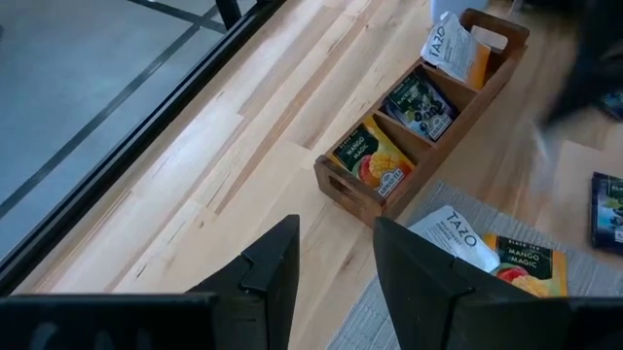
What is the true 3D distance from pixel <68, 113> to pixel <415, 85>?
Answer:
2.043m
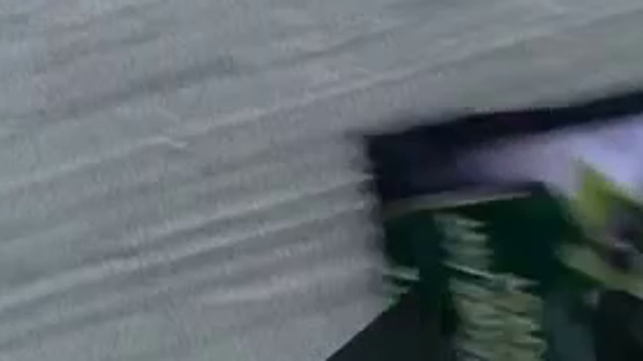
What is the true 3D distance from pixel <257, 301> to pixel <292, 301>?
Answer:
0.006m
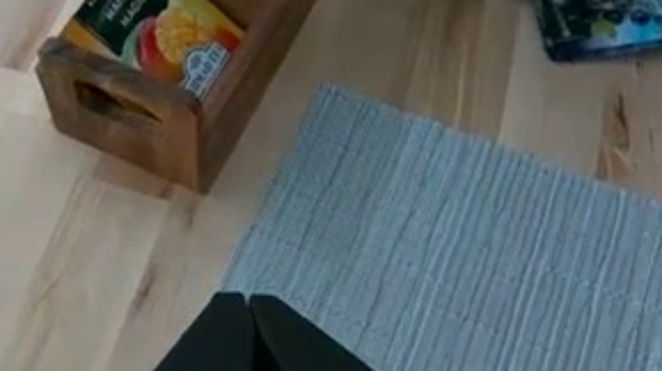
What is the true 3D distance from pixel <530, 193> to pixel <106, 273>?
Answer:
0.190m
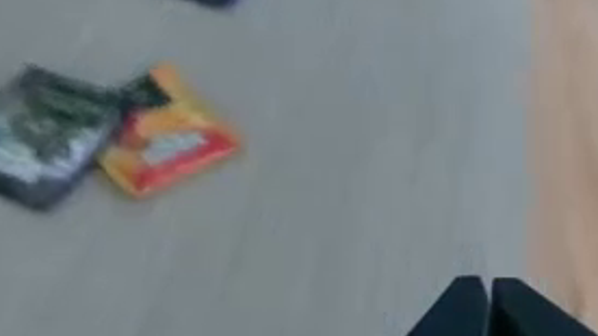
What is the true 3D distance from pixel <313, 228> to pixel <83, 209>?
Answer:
0.106m
